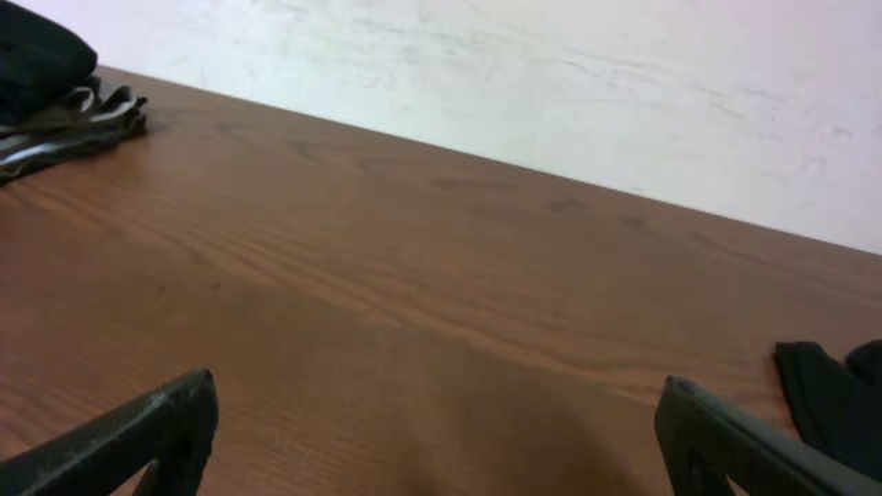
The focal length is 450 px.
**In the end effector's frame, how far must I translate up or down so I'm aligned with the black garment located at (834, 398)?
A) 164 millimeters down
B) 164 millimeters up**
A) 164 millimeters down

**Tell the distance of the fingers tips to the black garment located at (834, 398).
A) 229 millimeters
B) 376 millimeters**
B) 376 millimeters

